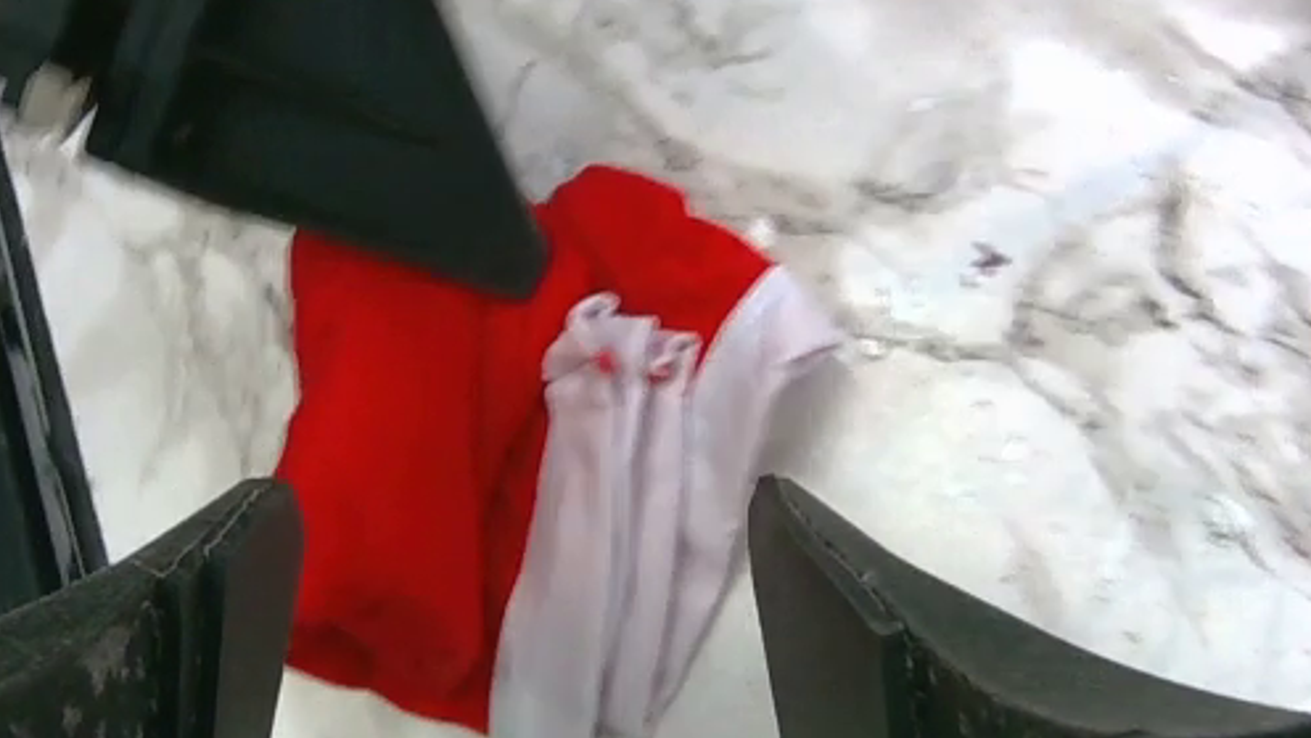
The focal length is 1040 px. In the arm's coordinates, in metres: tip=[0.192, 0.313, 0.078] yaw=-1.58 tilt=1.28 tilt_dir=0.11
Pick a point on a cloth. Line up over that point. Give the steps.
Cloth: at (519, 474)
Spot straight below the gripper: (653, 580)
Offset right in the picture ≈ -0.026 m
Offset up in the picture ≈ 0.023 m
Picture right, in the arm's axes = (cos(yaw), sin(yaw)) = (cos(-1.58), sin(-1.58)) = (-0.009, -1.000)
Picture up, in the arm's axes = (-sin(yaw), cos(yaw)) = (1.000, -0.009)
Move = offset right × picture right + offset up × picture up = -0.026 × (-0.009, -1.000) + 0.023 × (1.000, -0.009) = (0.023, 0.026) m
Goal = tip + move = (0.192, 0.313) + (0.023, 0.026) = (0.215, 0.339) m
Distance to move = √(0.023² + 0.026²) = 0.035 m
Lined up to begin with (within 0.02 m)? 0.035 ≥ 0.02, so no
